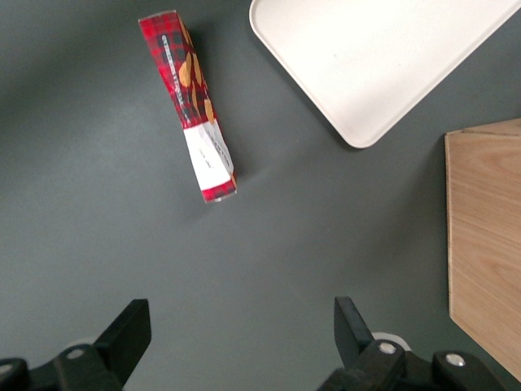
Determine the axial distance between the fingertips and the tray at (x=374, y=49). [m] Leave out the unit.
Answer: 0.329
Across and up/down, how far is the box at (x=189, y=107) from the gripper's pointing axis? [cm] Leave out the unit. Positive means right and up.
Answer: [-6.8, 12.2]
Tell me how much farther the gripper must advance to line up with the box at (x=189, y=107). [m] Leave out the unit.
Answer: 0.207
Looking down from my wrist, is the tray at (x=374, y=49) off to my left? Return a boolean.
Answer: false
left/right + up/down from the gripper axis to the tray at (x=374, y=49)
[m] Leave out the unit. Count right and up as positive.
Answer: [0.176, 0.218]
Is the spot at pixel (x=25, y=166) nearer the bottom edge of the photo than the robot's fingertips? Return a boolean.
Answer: false
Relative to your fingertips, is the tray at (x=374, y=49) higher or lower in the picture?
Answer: higher
